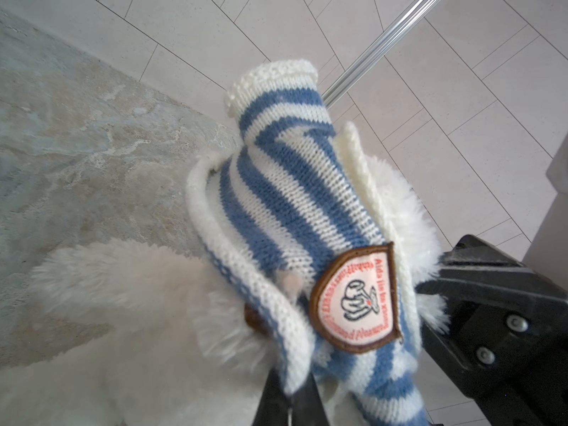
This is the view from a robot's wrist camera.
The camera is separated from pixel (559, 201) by one hundred twenty-nine millimetres.
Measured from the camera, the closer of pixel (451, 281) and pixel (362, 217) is pixel (362, 217).
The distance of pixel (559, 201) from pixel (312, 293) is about one hundred fifty-seven millimetres.
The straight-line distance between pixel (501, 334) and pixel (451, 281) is thirty-seven millimetres.
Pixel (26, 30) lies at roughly three hundred sixty-six millimetres from the camera.
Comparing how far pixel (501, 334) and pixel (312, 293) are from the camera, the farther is pixel (501, 334).
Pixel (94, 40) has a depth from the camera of four hundred forty-six millimetres.
